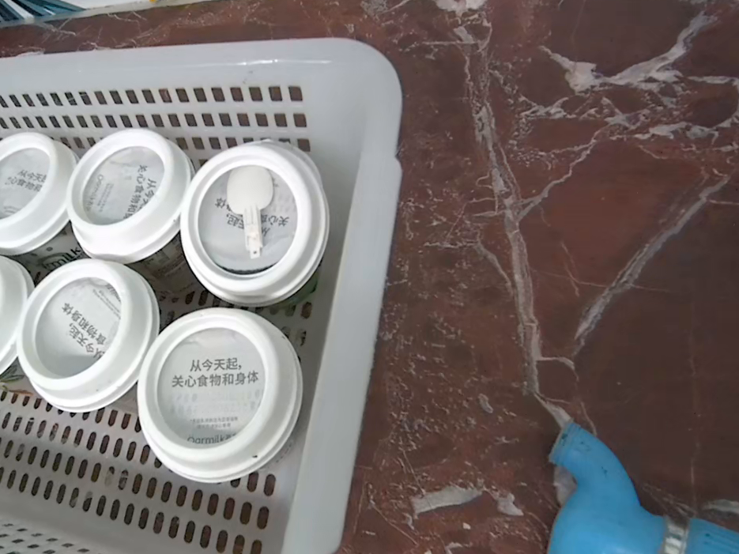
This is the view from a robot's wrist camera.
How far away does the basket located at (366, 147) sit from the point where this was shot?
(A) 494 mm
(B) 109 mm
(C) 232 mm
C
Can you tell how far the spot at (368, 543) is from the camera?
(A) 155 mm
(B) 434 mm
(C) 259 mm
C
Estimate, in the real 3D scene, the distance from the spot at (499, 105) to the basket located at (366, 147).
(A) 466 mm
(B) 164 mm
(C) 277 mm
B
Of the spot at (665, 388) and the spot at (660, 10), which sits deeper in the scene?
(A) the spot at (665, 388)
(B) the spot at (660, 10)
B
